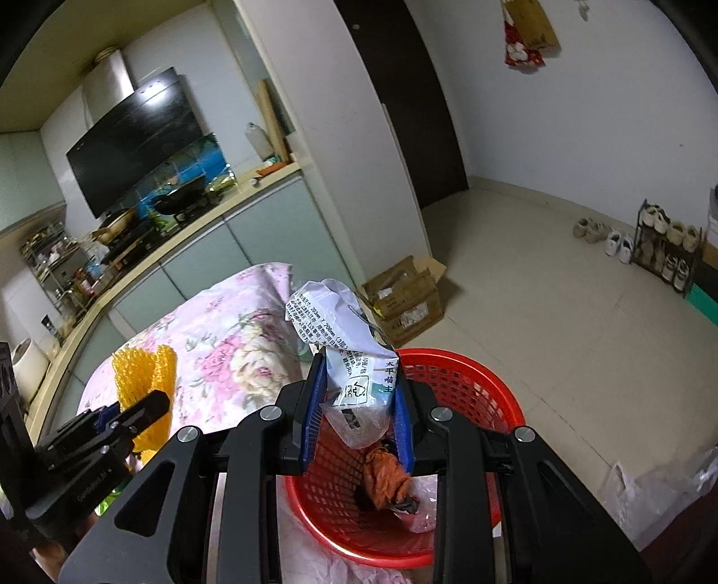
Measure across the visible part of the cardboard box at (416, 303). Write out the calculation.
Real size: about 29.4 cm
Edges: (392, 267), (431, 325)
Apparent size = sqrt((431 - 392)^2 + (325 - 267)^2) = 70 px
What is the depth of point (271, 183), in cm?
104.0
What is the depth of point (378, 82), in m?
1.482
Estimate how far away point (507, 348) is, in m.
0.920
